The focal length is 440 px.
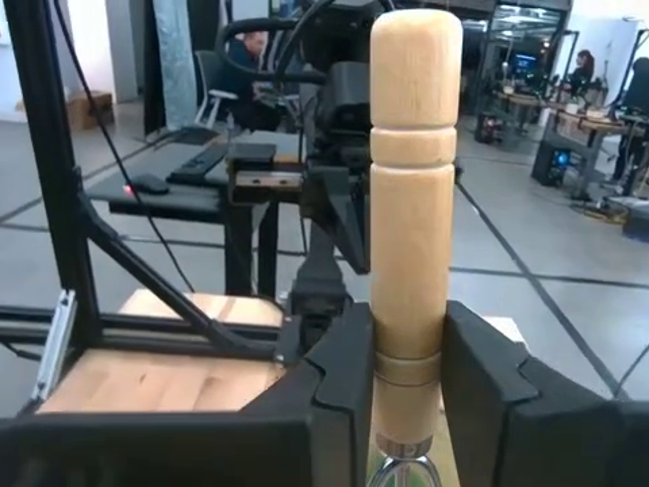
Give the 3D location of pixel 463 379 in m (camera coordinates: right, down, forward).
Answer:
(0.026, 0.025, 0.079)

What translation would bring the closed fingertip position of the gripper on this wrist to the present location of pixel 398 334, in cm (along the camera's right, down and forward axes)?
(-0.4, 0.1, -1.3)

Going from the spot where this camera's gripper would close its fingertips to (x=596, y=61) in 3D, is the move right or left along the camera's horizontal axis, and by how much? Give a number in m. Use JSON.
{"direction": "right", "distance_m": 3.539}

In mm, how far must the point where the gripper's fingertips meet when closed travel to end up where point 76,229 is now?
649

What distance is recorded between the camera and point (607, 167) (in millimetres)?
5019

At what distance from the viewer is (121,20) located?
5407mm

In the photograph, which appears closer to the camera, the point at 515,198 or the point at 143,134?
the point at 515,198

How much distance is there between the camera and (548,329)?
2.427 m

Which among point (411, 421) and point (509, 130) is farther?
point (509, 130)

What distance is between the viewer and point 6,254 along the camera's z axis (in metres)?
2.713

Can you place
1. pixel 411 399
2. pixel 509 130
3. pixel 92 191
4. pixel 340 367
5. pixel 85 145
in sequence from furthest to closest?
pixel 509 130 > pixel 85 145 > pixel 92 191 > pixel 411 399 > pixel 340 367

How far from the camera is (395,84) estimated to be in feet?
0.265

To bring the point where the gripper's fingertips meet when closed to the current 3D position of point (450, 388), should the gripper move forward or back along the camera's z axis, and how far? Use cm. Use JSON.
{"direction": "back", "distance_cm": 2.1}

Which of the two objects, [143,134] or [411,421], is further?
[143,134]

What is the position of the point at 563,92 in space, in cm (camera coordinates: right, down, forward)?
(317.7, -200.4, 554.3)

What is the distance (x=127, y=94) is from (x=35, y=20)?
5869 millimetres

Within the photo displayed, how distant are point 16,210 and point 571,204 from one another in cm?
511.6

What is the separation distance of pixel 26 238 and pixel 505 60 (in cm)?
612.6

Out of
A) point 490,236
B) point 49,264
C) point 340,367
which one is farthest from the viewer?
point 490,236

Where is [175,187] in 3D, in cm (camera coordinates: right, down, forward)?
(-40.9, -15.5, 125.1)

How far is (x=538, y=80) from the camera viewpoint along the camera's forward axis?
231.00 inches

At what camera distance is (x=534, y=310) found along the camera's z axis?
8.545 ft

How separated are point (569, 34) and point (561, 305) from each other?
4502mm

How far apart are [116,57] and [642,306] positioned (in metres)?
6.068

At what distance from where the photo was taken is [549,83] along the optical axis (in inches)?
226.60

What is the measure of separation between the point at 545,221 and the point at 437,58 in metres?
4.566

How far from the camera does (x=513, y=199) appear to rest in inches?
181.69
